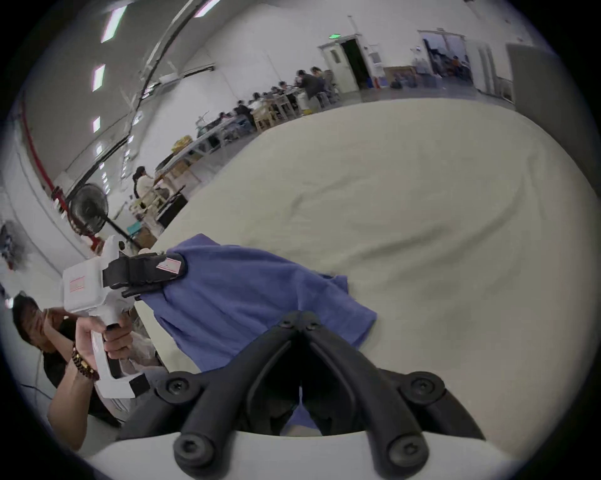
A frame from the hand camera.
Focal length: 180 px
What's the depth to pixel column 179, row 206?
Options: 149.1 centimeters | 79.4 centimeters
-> 149.1 centimeters
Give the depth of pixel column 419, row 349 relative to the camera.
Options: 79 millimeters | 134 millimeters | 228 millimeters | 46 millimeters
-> 134 millimeters
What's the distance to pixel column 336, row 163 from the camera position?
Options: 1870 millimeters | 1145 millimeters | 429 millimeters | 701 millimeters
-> 429 millimeters
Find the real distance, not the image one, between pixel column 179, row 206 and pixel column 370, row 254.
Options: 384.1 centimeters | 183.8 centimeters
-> 183.8 centimeters
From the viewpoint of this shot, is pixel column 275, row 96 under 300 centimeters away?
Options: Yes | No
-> No
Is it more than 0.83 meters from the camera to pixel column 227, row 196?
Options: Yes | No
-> No
